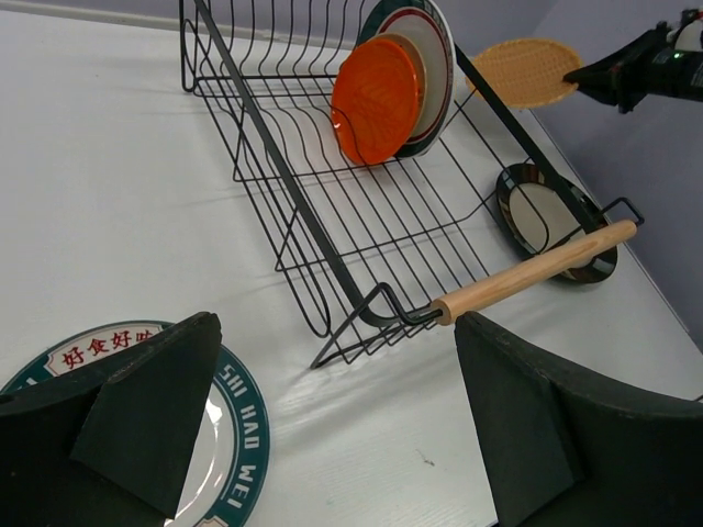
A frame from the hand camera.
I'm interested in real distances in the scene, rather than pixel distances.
Input: What's the distance between point (1, 184) and point (401, 148)? Answer in a sentence.
Output: Measured point to point, point (1, 184) and point (401, 148) are 43.5 cm apart.
Input: What's the distance between point (247, 467) and point (513, 434)? Answer in a sentence.
Output: Measured point to point, point (247, 467) and point (513, 434) are 29.4 cm apart.
Input: What's the distance between point (595, 293) and point (547, 143)? Answer in a sentence.
Output: Measured point to point, point (595, 293) and point (547, 143) are 32.9 cm apart.
Input: Report the depth value at point (669, 96). Answer in a sentence.
Output: The z-distance from the camera to point (669, 96) is 56.1 cm.
Input: depth of point (1, 184)
Answer in a sentence.
Output: The estimated depth of point (1, 184) from the camera is 39.3 cm.
Input: Distance of point (513, 434) from the lens? Answer in a sentence.
Output: In this image, the depth of point (513, 434) is roughly 10.0 cm.
Input: ok so point (401, 148) and point (547, 143), which one is further away from the camera in this shot
Answer in a sentence.
Output: Ranking point (401, 148) and point (547, 143) by depth, the farther comes out as point (547, 143).
Input: Compare point (247, 467) with point (595, 293): which one is closer to the camera? Answer in a sentence.
Output: The nearer to the camera, of point (247, 467) and point (595, 293), is point (247, 467).
